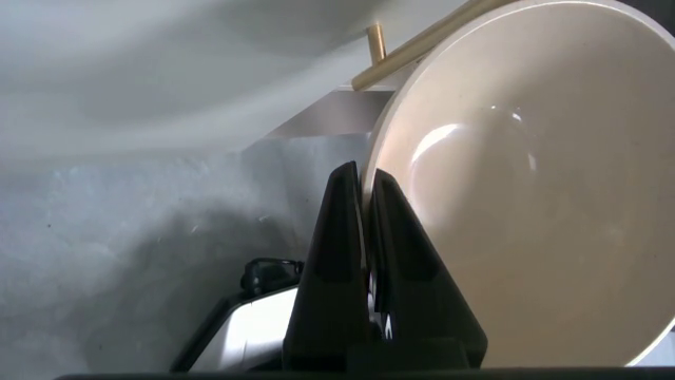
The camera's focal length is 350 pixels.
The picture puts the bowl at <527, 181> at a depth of 19.0 cm.
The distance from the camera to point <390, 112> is 12.2 cm.
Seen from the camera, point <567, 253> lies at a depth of 18.1 cm.
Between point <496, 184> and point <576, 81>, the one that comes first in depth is point <576, 81>.
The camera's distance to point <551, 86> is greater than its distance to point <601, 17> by 3.6 cm.
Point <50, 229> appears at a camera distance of 57.7 cm.
